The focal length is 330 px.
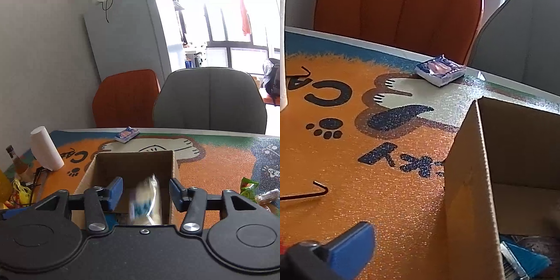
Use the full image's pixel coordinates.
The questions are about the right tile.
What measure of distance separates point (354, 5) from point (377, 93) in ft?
1.728

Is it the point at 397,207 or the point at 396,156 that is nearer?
the point at 397,207

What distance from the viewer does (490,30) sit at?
2.116 feet

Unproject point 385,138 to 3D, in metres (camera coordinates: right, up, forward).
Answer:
(-0.041, 0.002, 0.384)

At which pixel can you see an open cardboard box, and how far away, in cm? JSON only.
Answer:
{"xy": [535, 156], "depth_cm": 31.7}

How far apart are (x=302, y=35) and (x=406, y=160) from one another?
1.220ft

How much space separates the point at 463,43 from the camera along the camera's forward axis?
2.692 feet

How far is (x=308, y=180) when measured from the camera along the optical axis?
31.7 cm

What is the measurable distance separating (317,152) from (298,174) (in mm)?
38

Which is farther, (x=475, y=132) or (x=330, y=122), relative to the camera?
(x=330, y=122)

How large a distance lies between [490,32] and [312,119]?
1.388 feet

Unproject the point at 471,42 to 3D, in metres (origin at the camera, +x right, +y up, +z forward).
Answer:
(0.125, 0.249, 0.807)

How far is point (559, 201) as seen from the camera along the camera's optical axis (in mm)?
332

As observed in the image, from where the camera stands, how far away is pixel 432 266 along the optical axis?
0.263 meters

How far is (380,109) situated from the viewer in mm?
427

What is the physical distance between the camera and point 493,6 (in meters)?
0.912

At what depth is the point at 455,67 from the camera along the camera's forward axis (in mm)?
524
